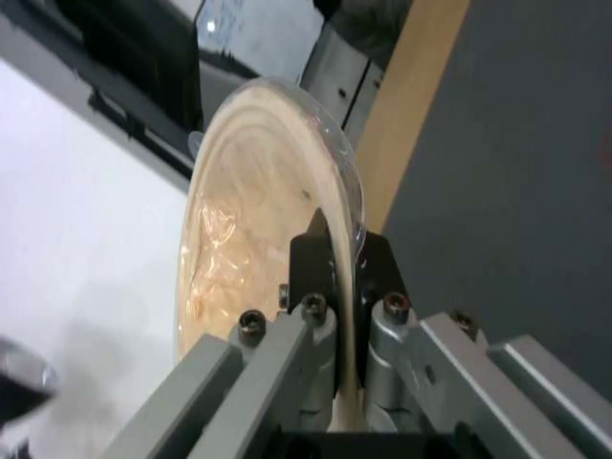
Question: distance from camera to the spot at pixel <208, 32>?
Answer: approx. 251.9 cm

Question: Of the two, the bowl at <268, 223> and the spot at pixel <394, 101>, which one is farther back?
Answer: the spot at pixel <394, 101>

Question: Distance of the spot at pixel <436, 152> from the lens?
Answer: approx. 43.0 cm

Question: From the camera's viewpoint, is the spot at pixel <373, 323> closer in than the spot at pixel <442, 245>?
Answer: yes

Question: How far does the camera sit from the spot at pixel <218, 241>?
Answer: approx. 19.0 cm

Question: I want to know how far the spot at pixel <502, 232> is from the camera.
Answer: approx. 28.4 cm

Question: How far is the spot at pixel <208, 32> to the spot at pixel <394, 101>?
Answer: approx. 234.4 cm

